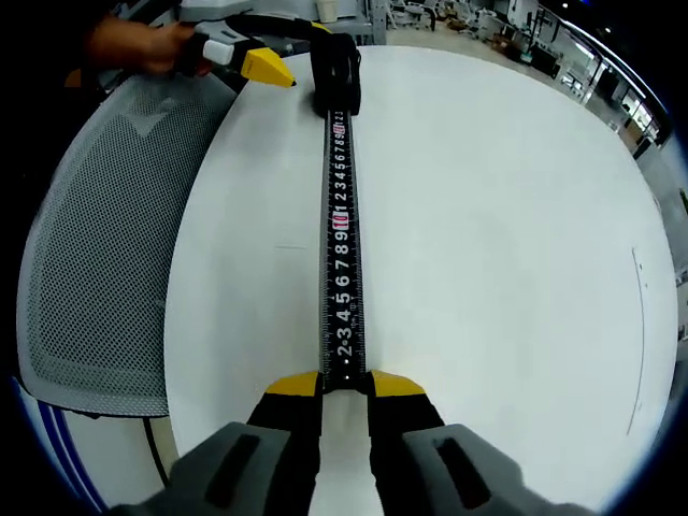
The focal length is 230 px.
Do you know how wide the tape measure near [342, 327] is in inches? 0.9
